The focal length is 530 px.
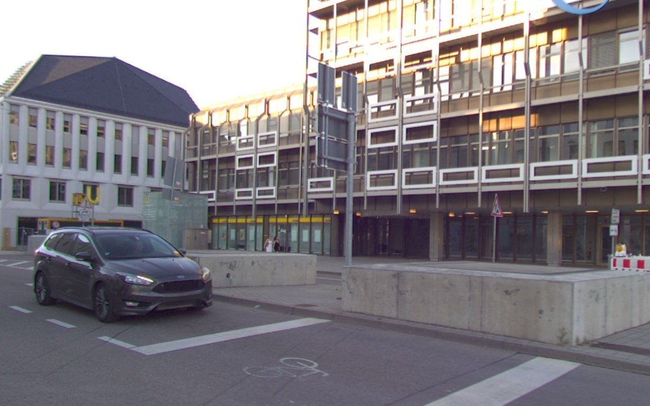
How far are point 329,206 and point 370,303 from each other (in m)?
26.9

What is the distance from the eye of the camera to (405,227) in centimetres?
3911

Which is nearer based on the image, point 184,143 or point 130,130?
point 184,143

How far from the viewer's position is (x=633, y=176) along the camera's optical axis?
75.3 feet

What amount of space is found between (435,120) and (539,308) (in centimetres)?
2439

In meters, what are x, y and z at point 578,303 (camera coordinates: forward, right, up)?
(6.02, 3.00, -1.16)

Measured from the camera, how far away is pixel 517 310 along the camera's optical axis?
6.54 metres

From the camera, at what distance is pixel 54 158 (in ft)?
170

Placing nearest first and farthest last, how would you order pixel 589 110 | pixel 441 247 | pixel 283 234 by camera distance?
pixel 589 110
pixel 441 247
pixel 283 234

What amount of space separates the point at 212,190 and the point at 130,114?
15.8m

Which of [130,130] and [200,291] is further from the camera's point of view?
[130,130]

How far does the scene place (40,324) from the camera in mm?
8314

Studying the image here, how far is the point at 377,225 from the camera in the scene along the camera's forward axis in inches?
1613

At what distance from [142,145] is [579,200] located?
45908 millimetres

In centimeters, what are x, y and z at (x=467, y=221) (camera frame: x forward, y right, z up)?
(3946, 1090, -140)

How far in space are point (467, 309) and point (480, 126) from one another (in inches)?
852

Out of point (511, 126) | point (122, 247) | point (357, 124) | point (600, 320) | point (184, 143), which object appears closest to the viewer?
point (600, 320)

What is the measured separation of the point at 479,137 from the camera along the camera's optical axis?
29028 mm

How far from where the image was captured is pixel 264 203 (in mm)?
41556

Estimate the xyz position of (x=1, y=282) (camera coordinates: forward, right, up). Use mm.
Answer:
(14467, -8437, -2056)

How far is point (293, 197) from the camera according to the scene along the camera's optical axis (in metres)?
41.1

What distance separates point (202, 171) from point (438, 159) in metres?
27.0

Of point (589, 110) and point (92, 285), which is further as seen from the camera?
point (589, 110)
